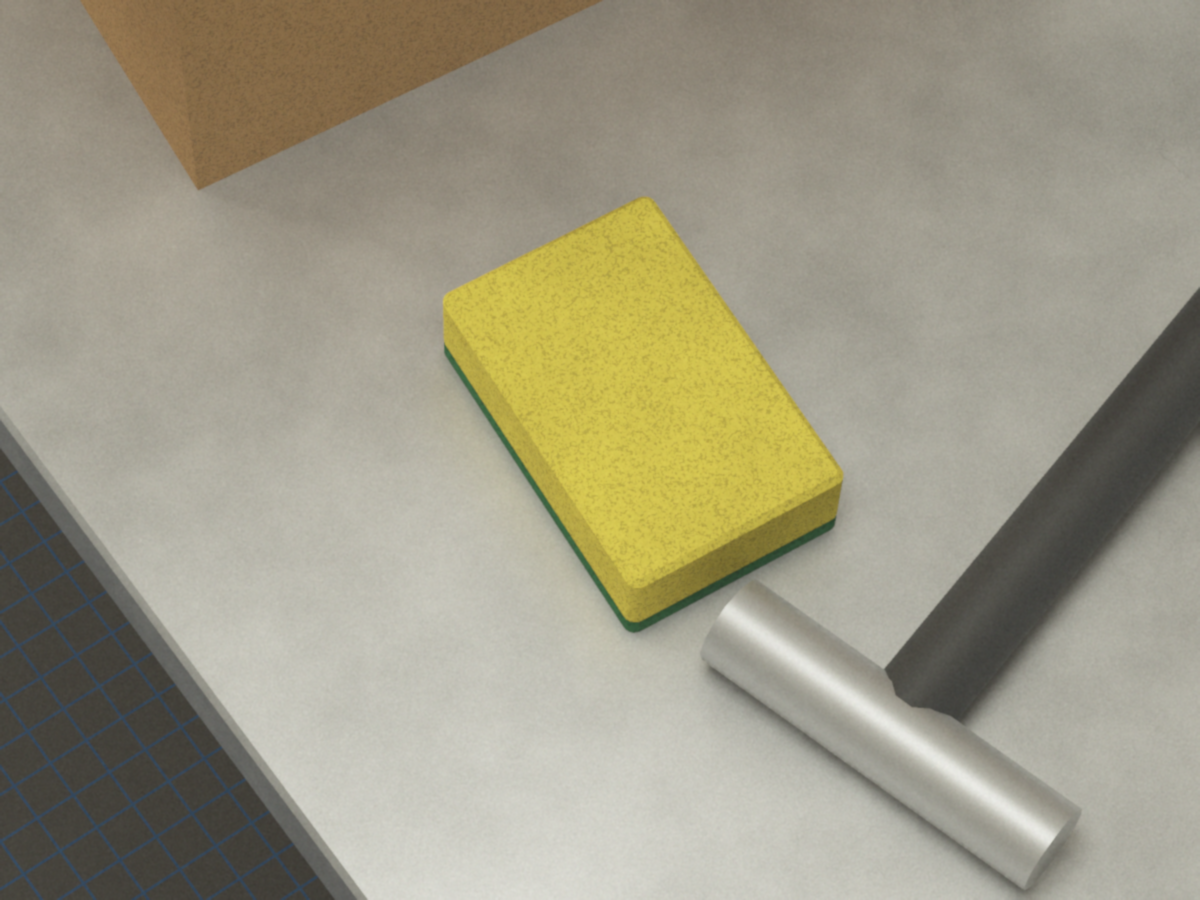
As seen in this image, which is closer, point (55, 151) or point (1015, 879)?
point (1015, 879)

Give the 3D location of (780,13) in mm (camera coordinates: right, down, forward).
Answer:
(55, -134, 1191)

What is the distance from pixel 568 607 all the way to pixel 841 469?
86 millimetres

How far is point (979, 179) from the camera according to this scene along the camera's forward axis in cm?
116.5

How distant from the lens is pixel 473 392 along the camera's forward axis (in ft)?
3.678

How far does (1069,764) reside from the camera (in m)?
1.077

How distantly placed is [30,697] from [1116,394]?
2.796 ft

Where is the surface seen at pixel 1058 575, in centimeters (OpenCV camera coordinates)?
(12.8, 3.5, 108.1)

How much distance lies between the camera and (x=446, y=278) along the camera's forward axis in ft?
3.754

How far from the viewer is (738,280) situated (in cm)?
114.6

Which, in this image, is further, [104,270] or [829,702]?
[104,270]

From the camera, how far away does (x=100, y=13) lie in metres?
1.167

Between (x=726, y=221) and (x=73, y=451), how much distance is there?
0.205 meters

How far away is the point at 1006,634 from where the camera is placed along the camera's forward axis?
1.071m

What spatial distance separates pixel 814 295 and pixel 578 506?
11.5 cm

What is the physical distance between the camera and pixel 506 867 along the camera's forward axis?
1058mm
